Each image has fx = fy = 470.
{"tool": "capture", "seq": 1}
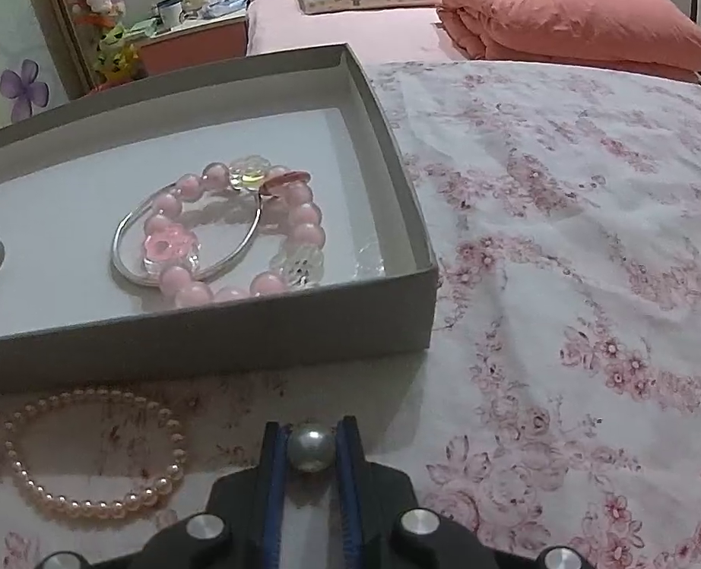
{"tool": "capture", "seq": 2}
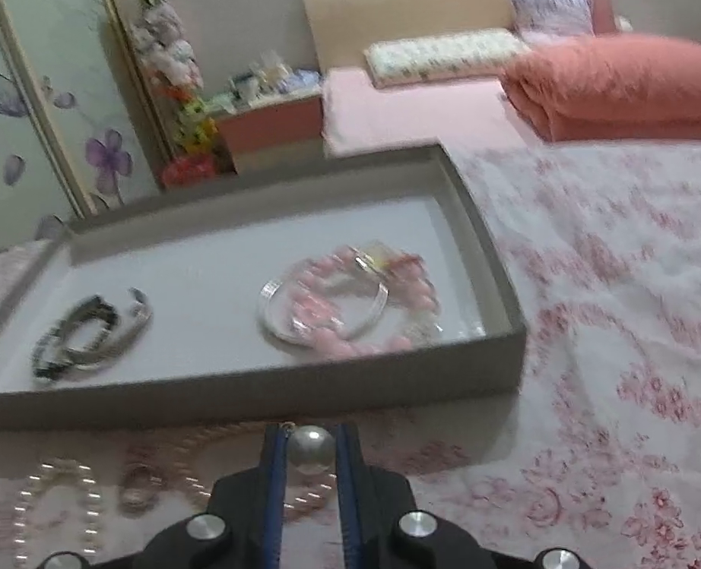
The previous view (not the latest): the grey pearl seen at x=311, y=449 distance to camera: 11.5 centimeters
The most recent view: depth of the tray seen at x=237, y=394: 18.0 centimeters
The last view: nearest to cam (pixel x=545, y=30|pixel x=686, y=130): Pixel x=686, y=130
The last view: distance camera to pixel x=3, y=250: 108.2 centimeters
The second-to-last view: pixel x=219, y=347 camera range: 12.8 centimeters
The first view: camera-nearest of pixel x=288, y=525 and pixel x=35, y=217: Pixel x=288, y=525
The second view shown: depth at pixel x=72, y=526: 15.9 centimeters
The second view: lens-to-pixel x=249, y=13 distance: 186.2 centimeters
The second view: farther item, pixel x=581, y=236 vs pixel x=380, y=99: Pixel x=380, y=99
